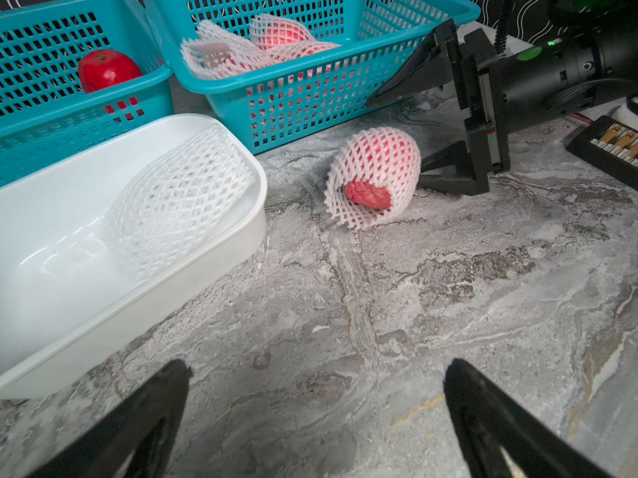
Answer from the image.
Starting at the middle of the photo, does the path to the glossy red apple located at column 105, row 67 head away from or towards the left border?
towards
Is it true that the glossy red apple is anywhere but the right half of the image?
yes
